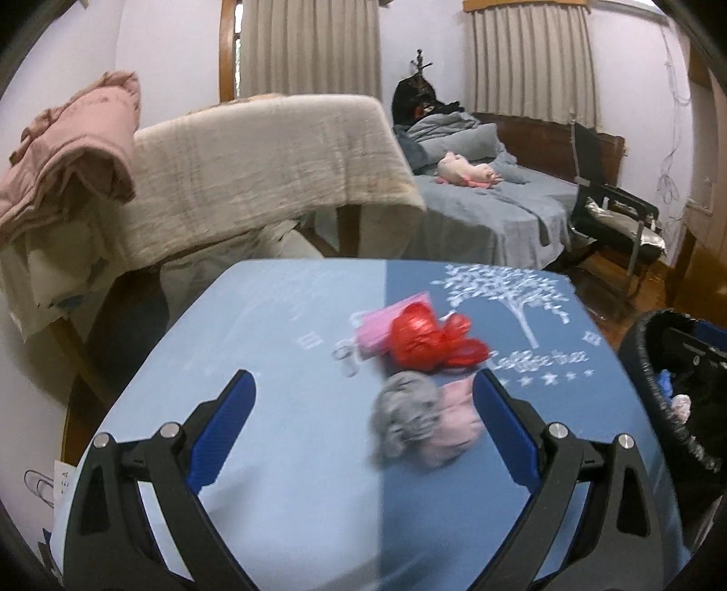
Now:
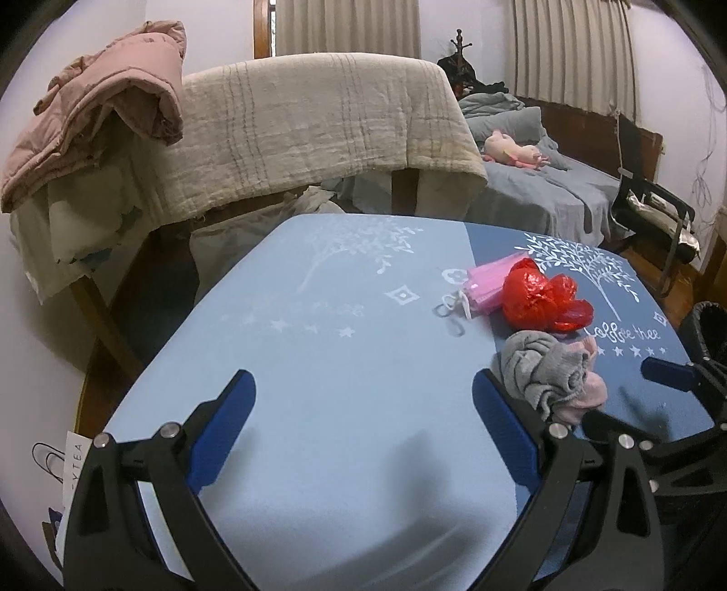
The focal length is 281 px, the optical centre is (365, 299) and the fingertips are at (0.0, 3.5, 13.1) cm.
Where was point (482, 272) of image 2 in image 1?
[375, 318]
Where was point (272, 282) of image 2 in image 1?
[208, 332]
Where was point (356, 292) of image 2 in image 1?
[271, 340]
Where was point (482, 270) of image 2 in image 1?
[376, 316]
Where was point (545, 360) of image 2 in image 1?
[404, 402]
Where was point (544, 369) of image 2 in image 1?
[401, 411]
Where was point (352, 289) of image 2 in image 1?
[268, 337]
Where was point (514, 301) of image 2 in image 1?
[398, 344]
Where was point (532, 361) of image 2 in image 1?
[397, 402]
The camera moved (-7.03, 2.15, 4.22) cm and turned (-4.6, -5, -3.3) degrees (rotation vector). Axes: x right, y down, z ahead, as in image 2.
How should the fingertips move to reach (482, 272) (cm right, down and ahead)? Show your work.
Same point in image 1: (375, 318)
Lens distortion: too large to triangulate
Depth by eye: about 22.9 cm
Right of the camera: about 10.2 cm
Down from the camera: about -2.3 cm
From the fingertips = (right, down, depth) - fingertips = (10.2, -2.3, 22.9) - (0.0, 3.5, 13.1) = (10.2, -5.8, 9.8) cm
Would the fingertips close on that exact spot? no
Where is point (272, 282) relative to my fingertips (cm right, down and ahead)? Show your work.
Same point in image 1: (208, 332)
Lens distortion: too large to triangulate
Depth by eye: about 28.2 cm
Right of the camera: about -9.7 cm
Down from the camera: about -1.7 cm
From the fingertips = (right, down, depth) - fingertips = (-9.7, -1.7, 28.2) - (0.0, 3.5, 13.1) = (-9.7, -5.2, 15.1) cm
Would the fingertips close on that exact spot? no
